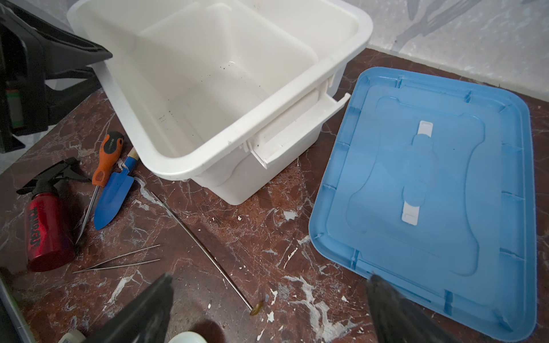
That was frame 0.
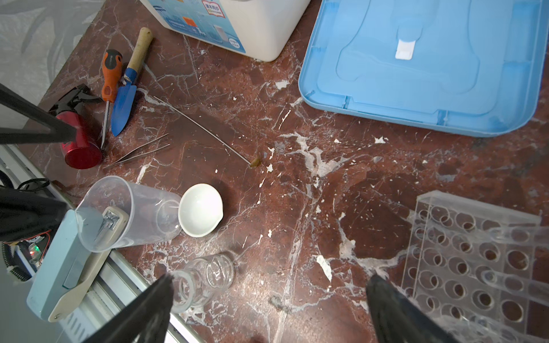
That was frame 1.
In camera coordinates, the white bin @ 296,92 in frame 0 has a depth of 6.6 inches.
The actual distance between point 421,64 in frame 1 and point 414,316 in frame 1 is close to 11.2 inches.
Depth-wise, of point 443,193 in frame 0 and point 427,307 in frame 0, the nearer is point 427,307 in frame 0.
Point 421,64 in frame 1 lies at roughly 9.5 inches from the camera.
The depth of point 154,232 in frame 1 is 9.6 inches.
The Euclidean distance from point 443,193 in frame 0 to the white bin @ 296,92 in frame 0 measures 10.2 inches.
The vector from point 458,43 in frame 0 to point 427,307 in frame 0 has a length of 16.6 inches.
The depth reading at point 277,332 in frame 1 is 8.8 inches.
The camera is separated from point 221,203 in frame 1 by 10.0 inches.
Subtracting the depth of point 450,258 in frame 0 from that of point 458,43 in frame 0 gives 4.4 inches.
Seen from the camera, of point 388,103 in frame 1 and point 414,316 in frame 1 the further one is point 388,103 in frame 1.
